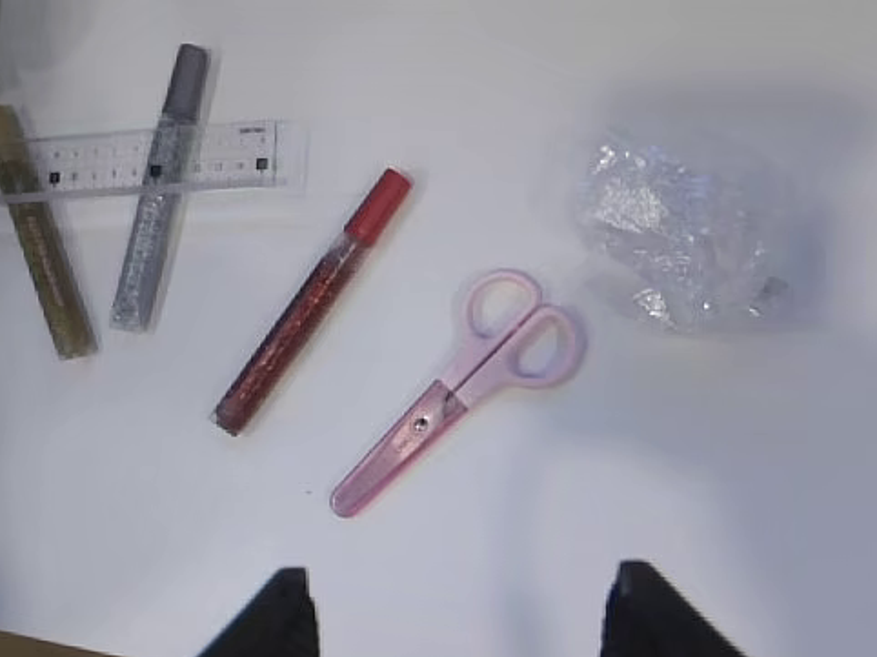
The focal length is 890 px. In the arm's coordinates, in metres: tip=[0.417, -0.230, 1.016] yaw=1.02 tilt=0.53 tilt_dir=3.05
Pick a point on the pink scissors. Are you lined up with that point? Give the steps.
Pink scissors: pixel (455, 386)
Where the gripper would land: (592, 492)
Error right in the picture ~ -0.054 m
Error up in the picture ~ 0.042 m
Picture right, in the arm's axes = (cos(yaw), sin(yaw)) = (cos(1.02), sin(1.02)) = (0.523, 0.852)
Picture up, in the arm's axes = (-sin(yaw), cos(yaw)) = (-0.852, 0.523)
Move = error right * picture right + error up * picture up = -0.054 * (0.523, 0.852) + 0.042 * (-0.852, 0.523) = (-0.064, -0.024) m
New position = tip + move = (0.417, -0.230) + (-0.064, -0.024) = (0.353, -0.254) m
Length of the move = sqrt((-0.064)**2 + (-0.024)**2) = 0.068 m
Lined up (within 0.02 m)? 0.068 >= 0.02, so no
